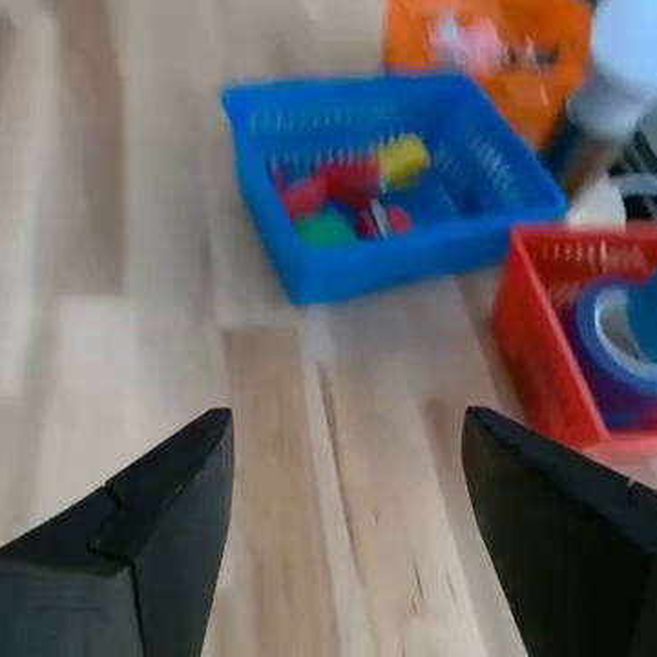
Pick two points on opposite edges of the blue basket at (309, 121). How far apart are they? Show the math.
Actual span ≈ 11.7 cm
Edge pixels: (375, 78), (422, 278)
Span in the image = √((422 - 375)² + (278 - 78)²) = 205 px
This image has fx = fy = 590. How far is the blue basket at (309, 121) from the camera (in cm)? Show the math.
Depth = focal length × actual span / span in the image = 590 × 11.7 / 205 = 33.7 cm
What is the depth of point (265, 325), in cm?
29.2
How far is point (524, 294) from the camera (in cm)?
27.5
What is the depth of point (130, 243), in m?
0.303
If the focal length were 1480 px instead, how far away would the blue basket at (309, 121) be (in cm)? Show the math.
Depth = focal length × actual span / span in the image = 1480 × 11.7 / 205 = 84.5 cm
